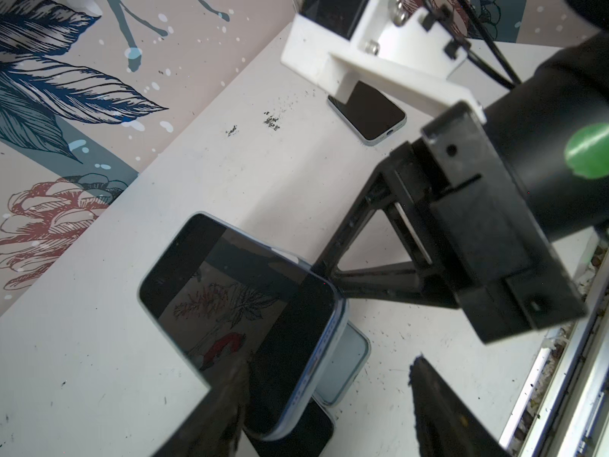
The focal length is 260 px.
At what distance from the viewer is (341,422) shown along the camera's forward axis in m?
0.248

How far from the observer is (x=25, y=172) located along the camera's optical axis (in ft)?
1.626

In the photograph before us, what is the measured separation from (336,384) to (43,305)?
556 mm

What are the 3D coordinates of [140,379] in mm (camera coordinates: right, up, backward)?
(-211, -183, -359)

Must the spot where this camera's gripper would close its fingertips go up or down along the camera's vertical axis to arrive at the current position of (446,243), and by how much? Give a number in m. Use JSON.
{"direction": "up", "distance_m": 0.043}

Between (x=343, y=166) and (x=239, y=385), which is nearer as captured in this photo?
(x=239, y=385)

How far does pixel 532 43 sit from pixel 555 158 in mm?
532

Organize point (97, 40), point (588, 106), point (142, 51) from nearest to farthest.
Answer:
point (588, 106) → point (97, 40) → point (142, 51)

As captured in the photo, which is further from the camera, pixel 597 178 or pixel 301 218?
pixel 301 218

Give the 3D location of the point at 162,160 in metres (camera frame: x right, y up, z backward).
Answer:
(-0.307, 0.139, -0.589)

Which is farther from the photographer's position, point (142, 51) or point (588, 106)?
point (142, 51)

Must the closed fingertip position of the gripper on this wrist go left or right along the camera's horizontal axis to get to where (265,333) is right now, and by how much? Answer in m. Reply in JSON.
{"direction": "left", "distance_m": 0.028}

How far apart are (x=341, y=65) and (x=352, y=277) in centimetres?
9.7

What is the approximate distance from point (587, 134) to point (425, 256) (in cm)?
6.2

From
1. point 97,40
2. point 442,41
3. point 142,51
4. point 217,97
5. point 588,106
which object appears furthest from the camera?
point 217,97

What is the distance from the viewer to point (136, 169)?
0.601 m

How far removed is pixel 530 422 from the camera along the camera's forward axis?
0.200 meters

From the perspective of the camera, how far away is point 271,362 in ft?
0.435

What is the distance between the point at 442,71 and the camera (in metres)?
0.105

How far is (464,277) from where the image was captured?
0.296ft

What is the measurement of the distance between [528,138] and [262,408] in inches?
5.76

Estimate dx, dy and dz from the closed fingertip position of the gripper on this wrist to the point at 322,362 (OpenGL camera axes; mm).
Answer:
(1, -12, -32)

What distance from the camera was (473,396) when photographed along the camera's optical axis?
0.711 ft

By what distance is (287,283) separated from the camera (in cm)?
15.1

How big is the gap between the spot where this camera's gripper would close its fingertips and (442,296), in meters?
0.055

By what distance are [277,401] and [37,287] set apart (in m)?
0.650

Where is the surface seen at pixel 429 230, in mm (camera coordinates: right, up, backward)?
(49, -1, -97)
